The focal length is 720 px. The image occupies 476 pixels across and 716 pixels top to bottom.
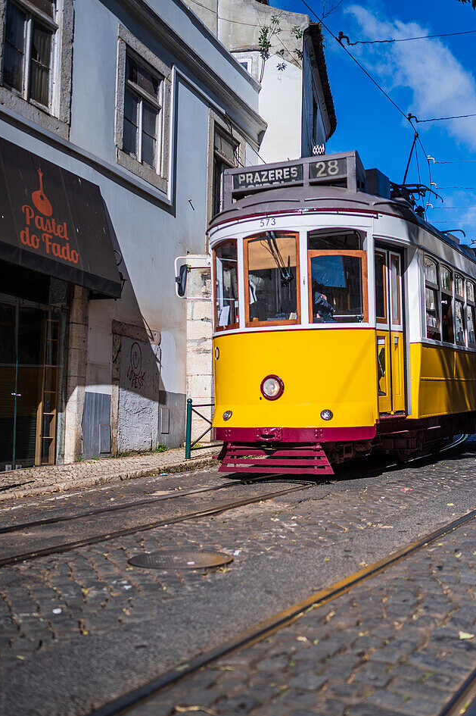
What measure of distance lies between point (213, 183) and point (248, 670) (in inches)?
613

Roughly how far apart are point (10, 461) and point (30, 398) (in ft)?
3.49

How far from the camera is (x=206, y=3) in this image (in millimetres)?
21202

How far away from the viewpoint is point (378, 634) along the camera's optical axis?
12.3ft

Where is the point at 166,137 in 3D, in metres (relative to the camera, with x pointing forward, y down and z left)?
(15.51, -4.73, 1.54)

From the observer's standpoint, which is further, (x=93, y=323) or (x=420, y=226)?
(x=93, y=323)

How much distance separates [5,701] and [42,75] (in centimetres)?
1096

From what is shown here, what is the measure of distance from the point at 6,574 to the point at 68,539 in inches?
44.6

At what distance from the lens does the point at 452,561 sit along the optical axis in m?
5.22

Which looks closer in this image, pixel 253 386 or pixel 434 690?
pixel 434 690

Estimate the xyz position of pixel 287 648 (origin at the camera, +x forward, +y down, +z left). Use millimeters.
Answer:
(3560, 1430, -247)

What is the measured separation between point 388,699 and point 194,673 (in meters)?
0.86

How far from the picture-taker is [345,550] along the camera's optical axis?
5.59 m

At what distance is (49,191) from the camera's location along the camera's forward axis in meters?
11.1

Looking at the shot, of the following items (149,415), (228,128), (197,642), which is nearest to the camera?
(197,642)

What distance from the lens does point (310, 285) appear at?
9262mm

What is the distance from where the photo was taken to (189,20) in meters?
16.4

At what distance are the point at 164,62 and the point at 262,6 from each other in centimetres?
814

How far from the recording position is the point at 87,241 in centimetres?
1174

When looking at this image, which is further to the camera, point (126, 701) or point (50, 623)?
point (50, 623)

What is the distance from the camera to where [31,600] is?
4341 mm

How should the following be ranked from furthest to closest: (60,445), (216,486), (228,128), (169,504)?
(228,128) > (60,445) > (216,486) > (169,504)

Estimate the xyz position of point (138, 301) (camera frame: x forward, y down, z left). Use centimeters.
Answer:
(1412, -109, 194)
